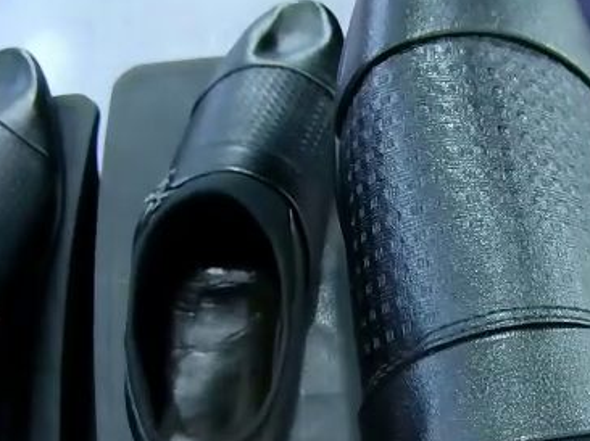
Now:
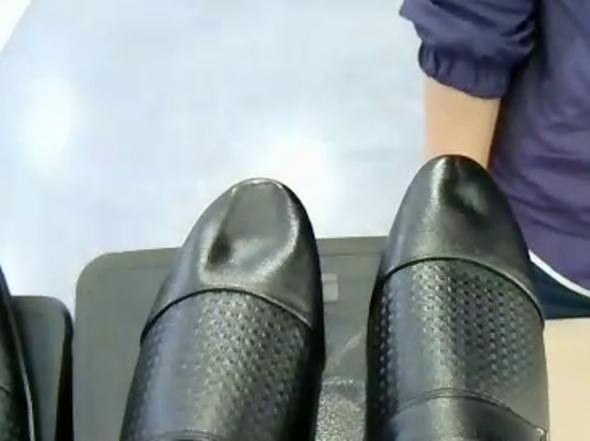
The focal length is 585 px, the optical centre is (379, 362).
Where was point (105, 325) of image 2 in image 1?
[126, 113]
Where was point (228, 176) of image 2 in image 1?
hidden
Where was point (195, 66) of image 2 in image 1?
[185, 0]
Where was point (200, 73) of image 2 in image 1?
[190, 6]
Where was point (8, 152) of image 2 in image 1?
hidden
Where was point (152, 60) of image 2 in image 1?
out of view
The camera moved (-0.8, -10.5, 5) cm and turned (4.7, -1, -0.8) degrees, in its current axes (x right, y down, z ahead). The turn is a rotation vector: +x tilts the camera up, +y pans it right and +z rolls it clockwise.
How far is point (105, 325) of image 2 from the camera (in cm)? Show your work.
In image 1: (126, 113)
Lens distortion: too large to triangulate
Depth by eye ≈ 26.5 cm
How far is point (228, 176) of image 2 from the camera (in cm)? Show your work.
In image 1: hidden, so can't triangulate
Depth by eye ≈ 130.2 cm
